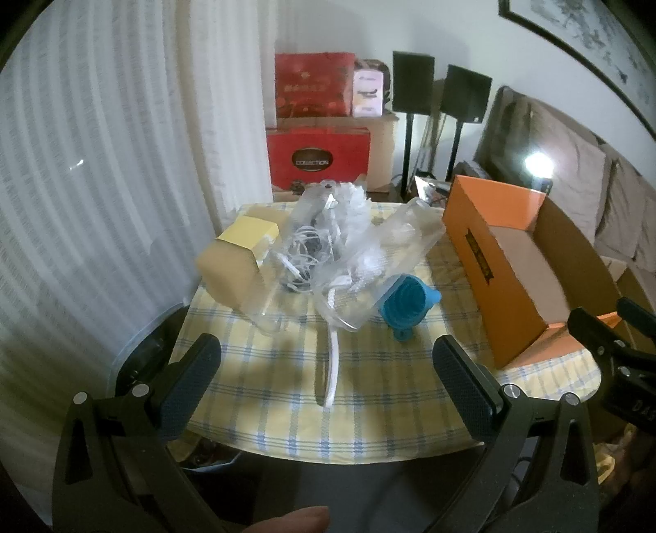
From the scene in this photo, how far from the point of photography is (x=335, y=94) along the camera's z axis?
1.982 feet

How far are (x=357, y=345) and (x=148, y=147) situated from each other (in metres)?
0.426

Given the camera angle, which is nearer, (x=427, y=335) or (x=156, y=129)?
(x=427, y=335)

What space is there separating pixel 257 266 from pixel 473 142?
3.937ft

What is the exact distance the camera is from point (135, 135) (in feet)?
0.899

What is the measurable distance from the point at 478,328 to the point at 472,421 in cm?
24.2

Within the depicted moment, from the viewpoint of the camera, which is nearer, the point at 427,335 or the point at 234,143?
the point at 427,335

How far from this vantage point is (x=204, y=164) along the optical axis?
1.244ft

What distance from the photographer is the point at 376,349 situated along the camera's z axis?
252 millimetres

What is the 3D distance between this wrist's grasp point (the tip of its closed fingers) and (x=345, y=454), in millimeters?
138

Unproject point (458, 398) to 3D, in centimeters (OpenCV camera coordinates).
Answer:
(5.0, 5.0, 7.6)

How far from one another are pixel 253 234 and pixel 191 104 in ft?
0.848

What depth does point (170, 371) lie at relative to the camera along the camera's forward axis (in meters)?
0.070

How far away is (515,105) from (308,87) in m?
0.906

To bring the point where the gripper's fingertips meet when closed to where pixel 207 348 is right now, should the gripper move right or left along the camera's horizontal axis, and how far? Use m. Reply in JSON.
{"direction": "left", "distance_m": 0.047}

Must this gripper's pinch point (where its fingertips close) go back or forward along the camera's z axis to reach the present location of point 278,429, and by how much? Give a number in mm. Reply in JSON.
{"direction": "forward", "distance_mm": 60}

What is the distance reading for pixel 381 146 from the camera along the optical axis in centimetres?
71.3

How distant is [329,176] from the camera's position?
704 mm

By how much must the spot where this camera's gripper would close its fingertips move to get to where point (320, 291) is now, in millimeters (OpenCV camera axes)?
(-6, -5, 148)

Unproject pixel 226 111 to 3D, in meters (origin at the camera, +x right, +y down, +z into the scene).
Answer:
(-0.176, -0.271, 0.364)

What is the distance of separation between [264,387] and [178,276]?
40.0 cm

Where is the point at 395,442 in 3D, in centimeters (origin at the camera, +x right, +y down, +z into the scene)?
(6.1, 15.8, 17.8)

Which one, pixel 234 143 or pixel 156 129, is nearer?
pixel 156 129

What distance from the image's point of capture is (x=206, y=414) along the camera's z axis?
0.642ft

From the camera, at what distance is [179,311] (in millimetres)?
493

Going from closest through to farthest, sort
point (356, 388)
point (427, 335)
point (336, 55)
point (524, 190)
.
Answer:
point (356, 388) < point (427, 335) < point (524, 190) < point (336, 55)

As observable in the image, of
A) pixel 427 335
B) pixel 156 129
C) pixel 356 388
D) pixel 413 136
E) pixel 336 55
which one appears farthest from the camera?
pixel 413 136
